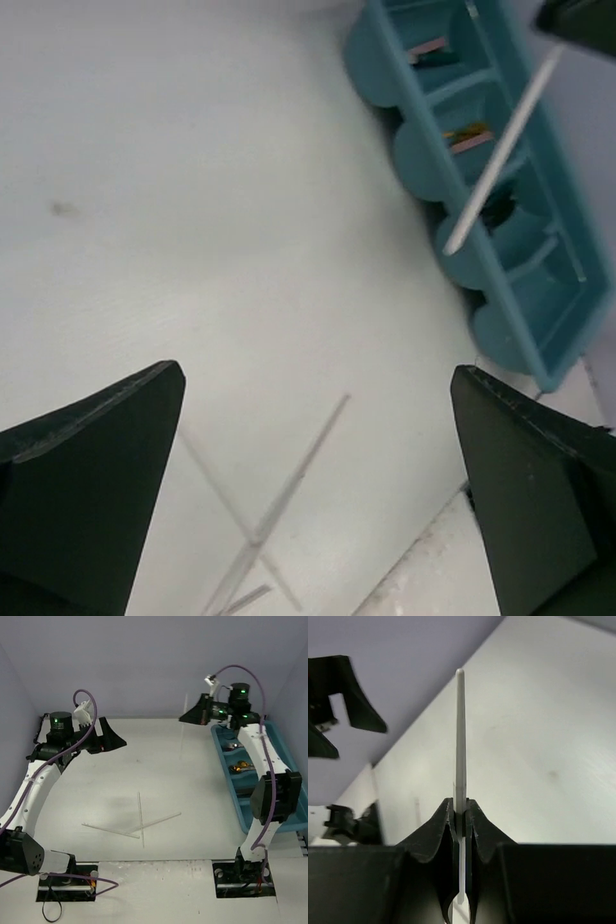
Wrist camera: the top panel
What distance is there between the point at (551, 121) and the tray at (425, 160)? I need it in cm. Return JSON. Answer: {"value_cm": 27.5}
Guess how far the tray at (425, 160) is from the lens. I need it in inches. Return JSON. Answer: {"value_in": 21.7}
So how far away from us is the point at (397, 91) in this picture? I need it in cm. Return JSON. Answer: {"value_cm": 53.1}
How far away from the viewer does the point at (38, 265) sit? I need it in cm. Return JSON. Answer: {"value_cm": 36.5}
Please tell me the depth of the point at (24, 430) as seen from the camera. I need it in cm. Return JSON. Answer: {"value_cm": 9.3}
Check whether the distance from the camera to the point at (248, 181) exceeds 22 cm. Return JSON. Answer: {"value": true}
